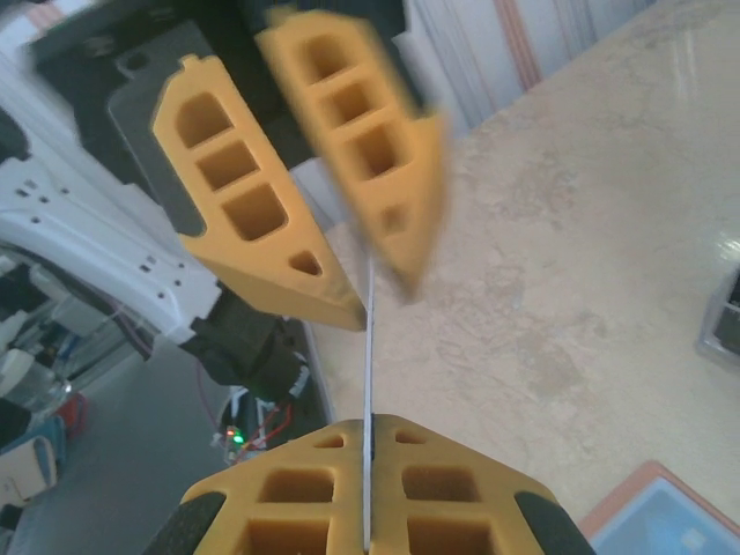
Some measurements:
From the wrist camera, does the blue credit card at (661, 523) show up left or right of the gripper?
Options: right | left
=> right
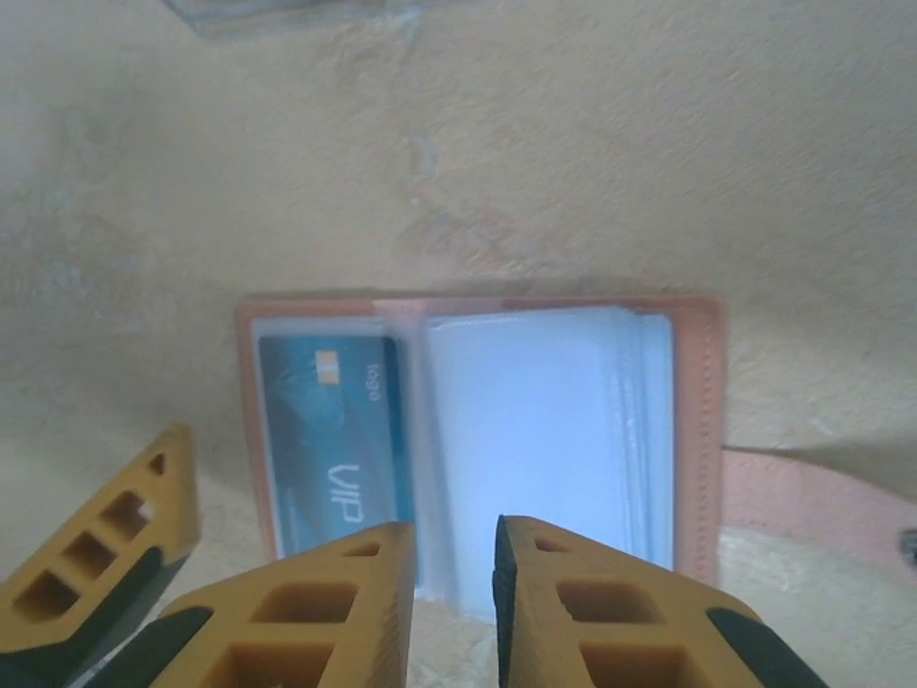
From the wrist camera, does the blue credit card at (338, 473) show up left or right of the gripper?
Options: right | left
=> left
